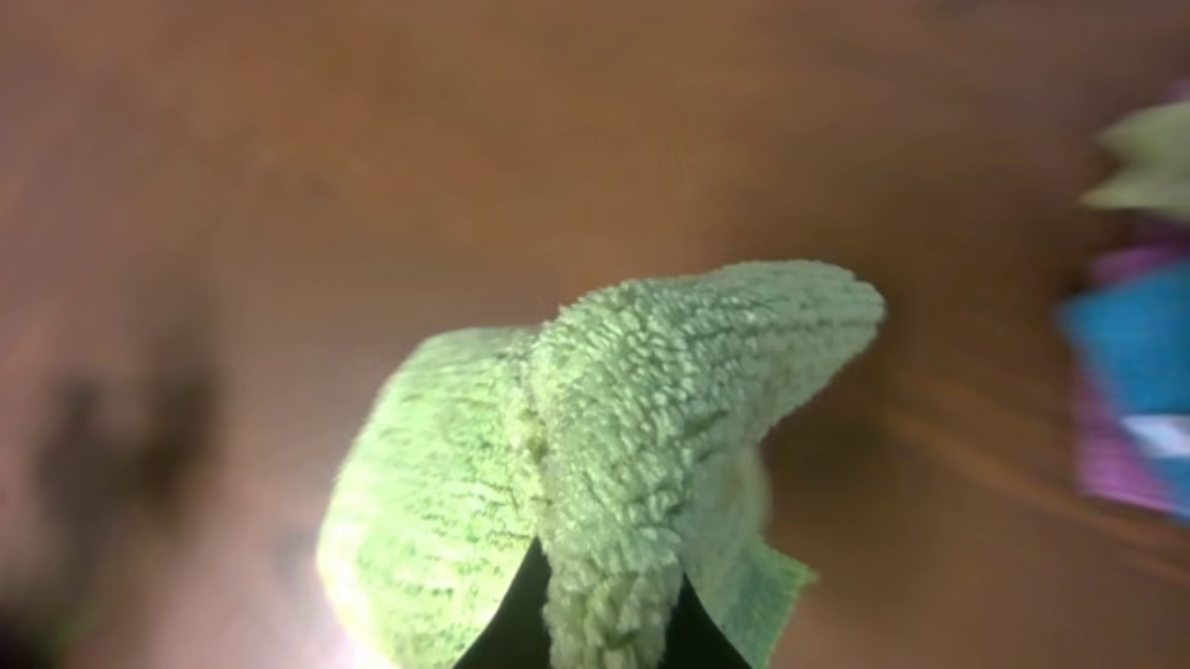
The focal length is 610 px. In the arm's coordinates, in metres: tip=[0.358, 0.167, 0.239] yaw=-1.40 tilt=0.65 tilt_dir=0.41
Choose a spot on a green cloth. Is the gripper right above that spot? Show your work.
Green cloth: pixel (1146, 138)
Where the gripper would land: (670, 484)
Error right in the picture ≈ 0.248 m
Error up in the picture ≈ 0.177 m
Picture right, in the arm's axes = (cos(yaw), sin(yaw)) = (cos(-1.40), sin(-1.40)) = (0.170, -0.985)
Picture up, in the arm's axes = (-sin(yaw), cos(yaw)) = (0.985, 0.170)
Move = error right * picture right + error up * picture up = 0.248 * (0.170, -0.985) + 0.177 * (0.985, 0.170) = (0.217, -0.214) m
New position = tip + move = (0.358, 0.167) + (0.217, -0.214) = (0.575, -0.047) m
Length of the move = sqrt(0.217^2 + (-0.214)^2) = 0.305 m
Lined up (within 0.02 m)? 0.305 >= 0.02, so no
